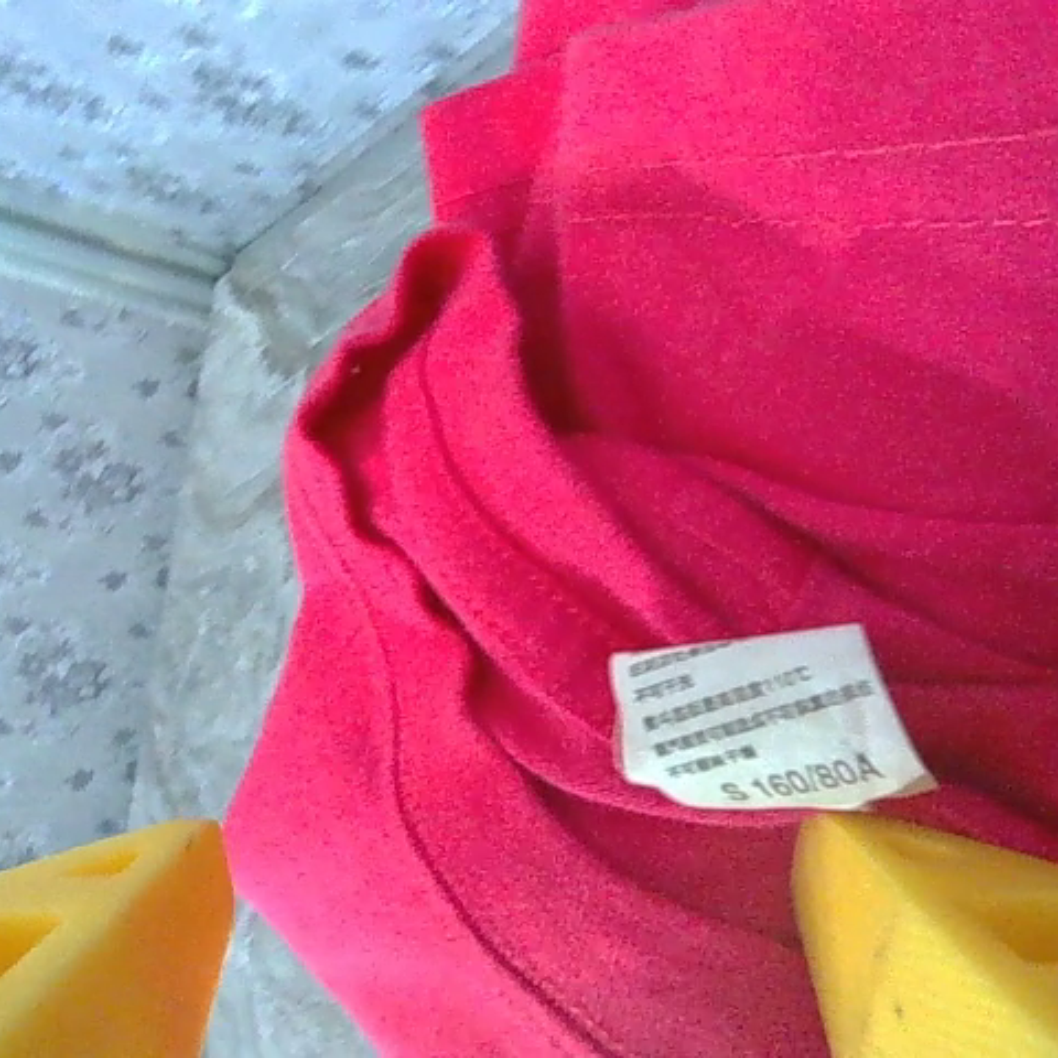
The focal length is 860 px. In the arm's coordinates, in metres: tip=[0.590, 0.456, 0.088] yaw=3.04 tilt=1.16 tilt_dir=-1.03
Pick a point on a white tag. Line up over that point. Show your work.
White tag: pixel (768, 717)
Going straight down, the gripper lands at: (639, 854)
Gap right in the picture ≈ 0.024 m
Gap up in the picture ≈ 0.012 m
Picture right, in the arm's axes = (cos(yaw), sin(yaw)) = (cos(3.04), sin(3.04)) = (-0.995, 0.101)
Picture up, in the arm's axes = (-sin(yaw), cos(yaw)) = (-0.101, -0.995)
Move = gap right × picture right + gap up × picture up = 0.024 × (-0.995, 0.101) + 0.012 × (-0.101, -0.995) = (-0.025, -0.010) m
New position = tip + move = (0.590, 0.456) + (-0.025, -0.010) = (0.565, 0.446) m
Distance to move = √((-0.025)² + (-0.010)²) = 0.027 m
Lined up before the move (within 0.02 m)? 0.027 ≥ 0.02, so no
